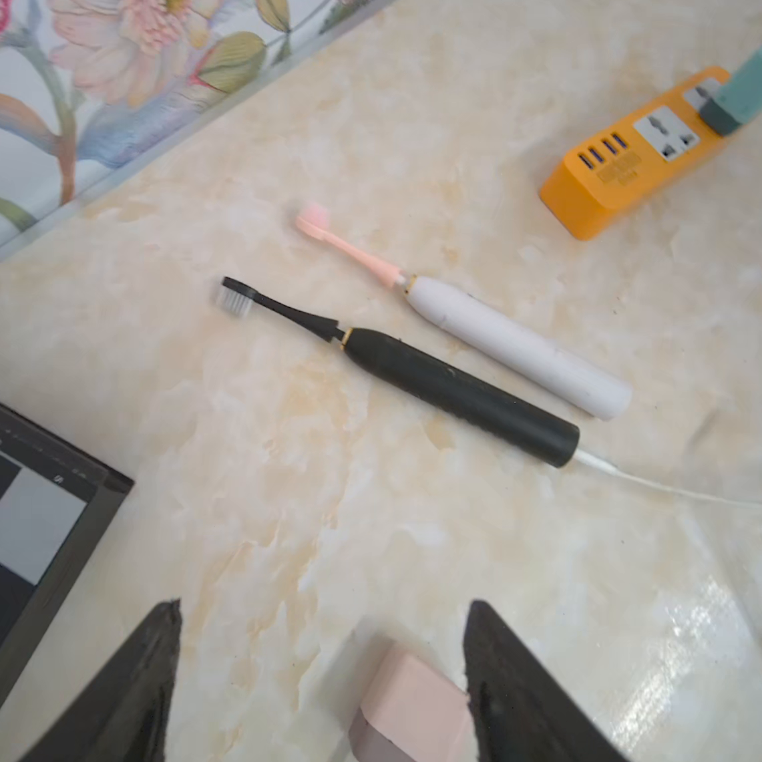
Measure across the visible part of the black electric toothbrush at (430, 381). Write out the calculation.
True size ≈ 21.7 cm
Edges: (221, 281), (575, 450)
Size in the image = √((575 - 221)² + (450 - 281)²) = 392 px
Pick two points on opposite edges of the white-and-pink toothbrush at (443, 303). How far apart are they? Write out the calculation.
True size ≈ 21.8 cm
Edges: (297, 219), (625, 408)
Size in the image = √((625 - 297)² + (408 - 219)²) = 379 px
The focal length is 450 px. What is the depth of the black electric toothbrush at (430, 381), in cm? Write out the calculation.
Depth = focal length · true size / size in the image = 450 · 21.7 / 392 = 24.9 cm
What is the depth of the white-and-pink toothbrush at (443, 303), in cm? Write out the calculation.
Depth = focal length · true size / size in the image = 450 · 21.8 / 379 = 25.9 cm
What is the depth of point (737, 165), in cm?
33.5
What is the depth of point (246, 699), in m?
0.22
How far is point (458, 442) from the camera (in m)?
0.26
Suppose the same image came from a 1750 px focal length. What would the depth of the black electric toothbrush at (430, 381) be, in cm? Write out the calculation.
Depth = focal length · true size / size in the image = 1750 · 21.7 / 392 = 96.9 cm
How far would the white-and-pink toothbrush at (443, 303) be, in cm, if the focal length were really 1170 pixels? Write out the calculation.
Depth = focal length · true size / size in the image = 1170 · 21.8 / 379 = 67.3 cm
